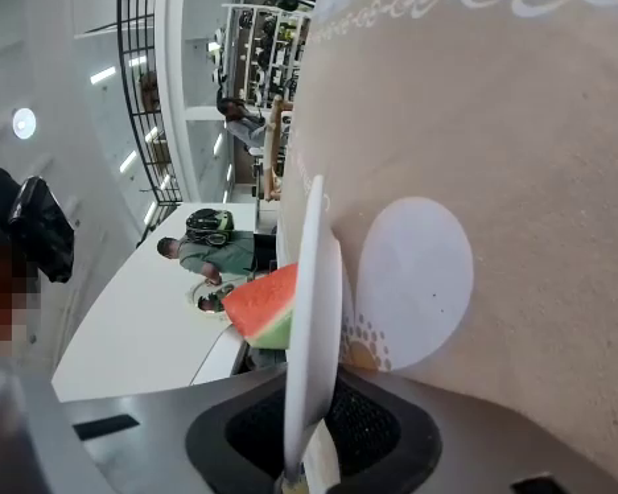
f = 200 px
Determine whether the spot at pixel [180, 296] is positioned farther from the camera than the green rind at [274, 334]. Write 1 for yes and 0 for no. 1
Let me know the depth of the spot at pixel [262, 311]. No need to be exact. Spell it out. twelve centimetres
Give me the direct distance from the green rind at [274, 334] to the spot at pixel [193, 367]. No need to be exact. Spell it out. two hundred thirty-eight centimetres
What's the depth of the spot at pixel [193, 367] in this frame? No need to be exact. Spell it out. one hundred seventy-five centimetres
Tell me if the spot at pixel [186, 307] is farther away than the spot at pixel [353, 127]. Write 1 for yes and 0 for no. 1
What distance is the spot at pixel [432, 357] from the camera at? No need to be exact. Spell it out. five centimetres
